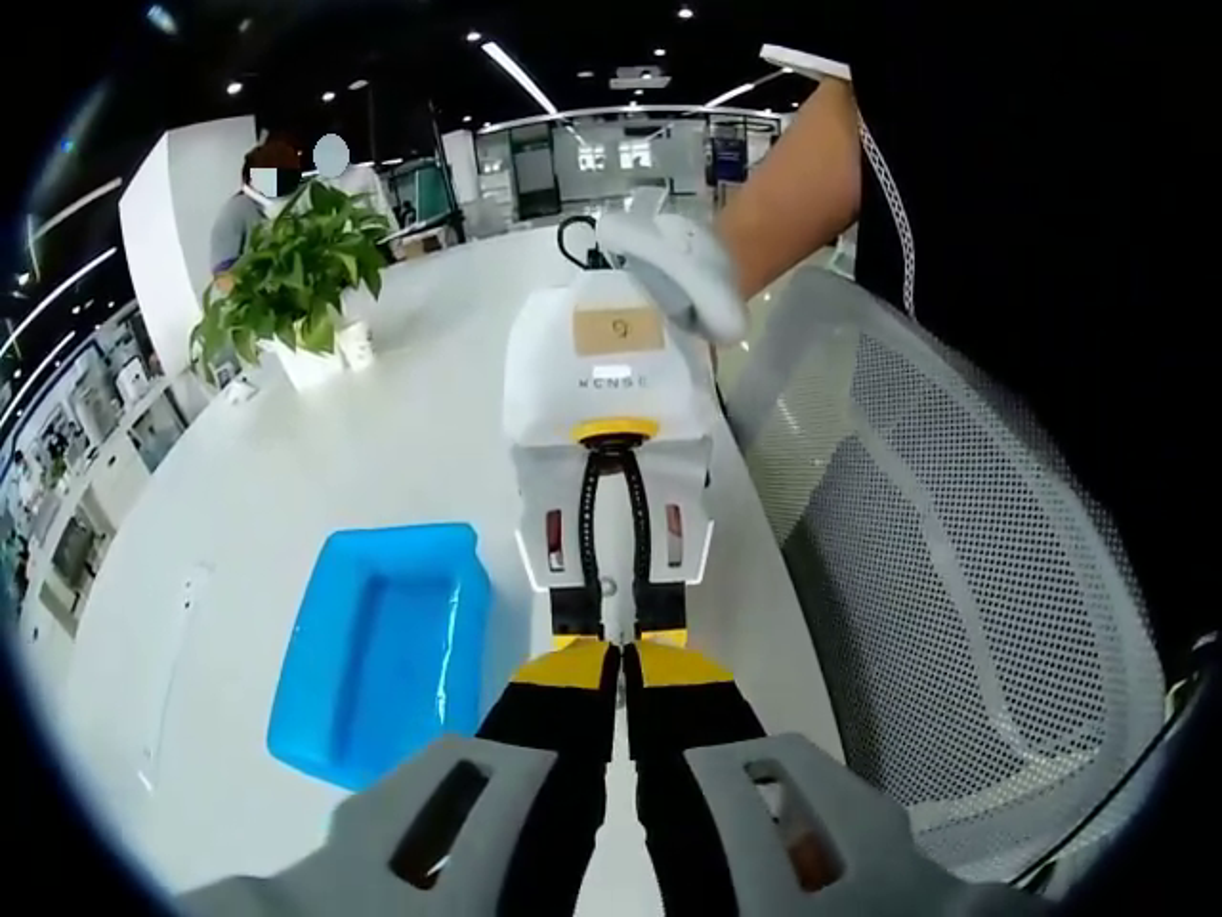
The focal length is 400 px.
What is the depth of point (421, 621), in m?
0.232
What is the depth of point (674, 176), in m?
4.363
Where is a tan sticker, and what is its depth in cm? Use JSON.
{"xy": [600, 329], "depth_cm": 10.8}
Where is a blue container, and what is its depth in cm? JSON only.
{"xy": [379, 673], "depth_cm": 20.2}
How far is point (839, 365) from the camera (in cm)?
27.4
